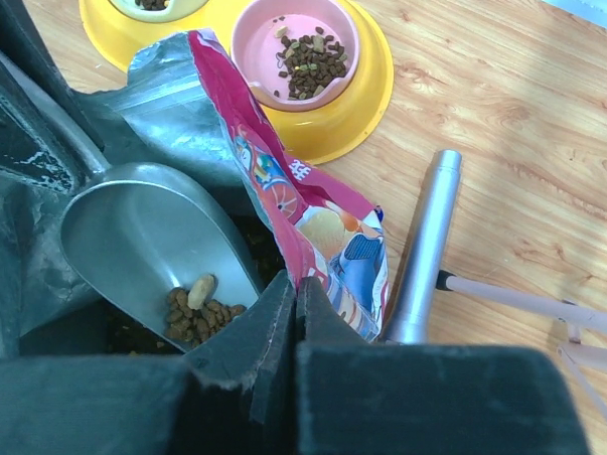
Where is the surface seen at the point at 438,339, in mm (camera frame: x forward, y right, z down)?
(431, 136, 113)

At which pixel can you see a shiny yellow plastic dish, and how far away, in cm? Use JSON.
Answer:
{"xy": [359, 110], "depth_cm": 44.3}

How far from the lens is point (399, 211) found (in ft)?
1.48

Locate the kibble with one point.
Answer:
(199,314)

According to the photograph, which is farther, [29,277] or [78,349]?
[78,349]

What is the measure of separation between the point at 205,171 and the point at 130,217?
0.04 m

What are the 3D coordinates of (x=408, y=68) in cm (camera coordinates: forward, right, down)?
(47.5, 11.7, -17.6)

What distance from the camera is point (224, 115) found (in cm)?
16.7

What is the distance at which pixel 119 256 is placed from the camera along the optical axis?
0.726 ft

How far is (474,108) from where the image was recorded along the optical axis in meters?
0.47

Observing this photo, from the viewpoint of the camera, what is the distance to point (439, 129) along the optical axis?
46.4cm

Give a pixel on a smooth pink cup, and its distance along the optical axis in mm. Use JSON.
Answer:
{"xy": [346, 31], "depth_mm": 437}

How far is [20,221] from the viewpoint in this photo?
0.22 m

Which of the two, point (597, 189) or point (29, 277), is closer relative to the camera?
point (29, 277)

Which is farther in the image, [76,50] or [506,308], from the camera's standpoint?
[76,50]

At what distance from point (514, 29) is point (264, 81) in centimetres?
29.2

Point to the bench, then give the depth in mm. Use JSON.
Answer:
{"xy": [549, 122], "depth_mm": 464}

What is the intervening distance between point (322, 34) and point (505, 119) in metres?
0.22

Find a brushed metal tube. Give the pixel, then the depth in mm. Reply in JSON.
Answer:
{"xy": [426, 243], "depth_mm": 416}

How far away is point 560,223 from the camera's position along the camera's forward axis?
0.45 meters

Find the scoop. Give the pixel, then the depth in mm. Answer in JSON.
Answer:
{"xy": [145, 243], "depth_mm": 227}

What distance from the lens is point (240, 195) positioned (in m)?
0.24

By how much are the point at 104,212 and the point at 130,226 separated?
1.6 cm
